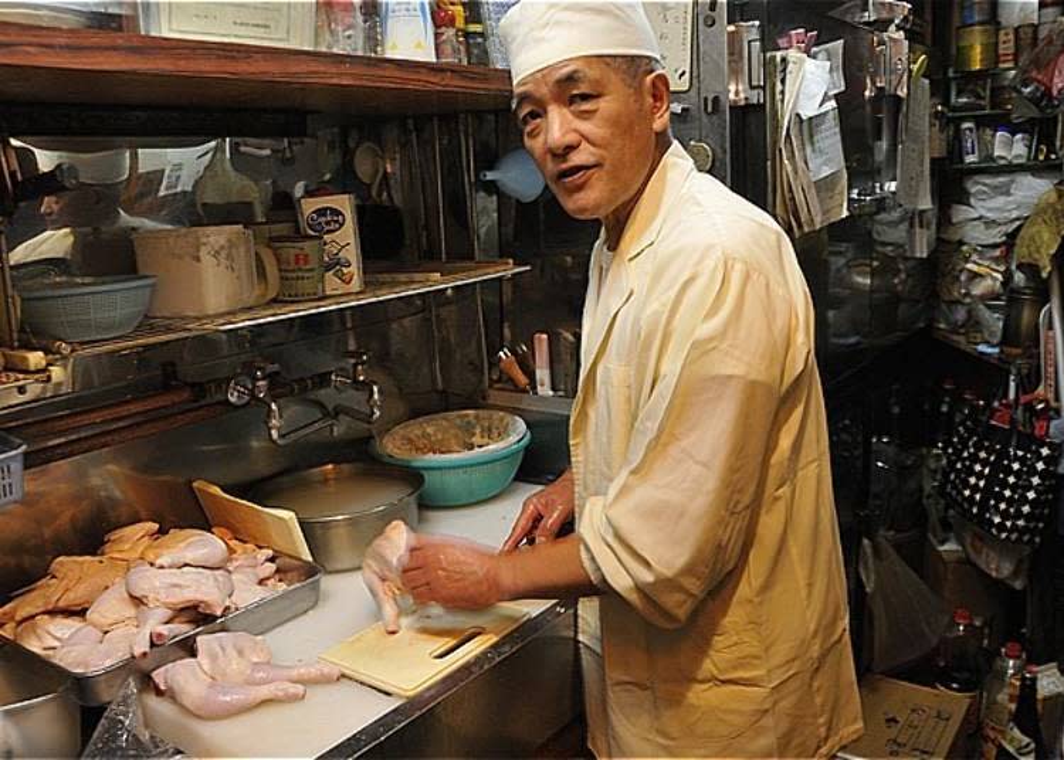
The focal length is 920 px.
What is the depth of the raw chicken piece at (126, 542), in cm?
138.8
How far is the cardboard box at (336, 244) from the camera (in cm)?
152.0
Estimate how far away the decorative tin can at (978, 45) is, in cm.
301.2
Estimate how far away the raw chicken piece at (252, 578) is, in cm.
134.3
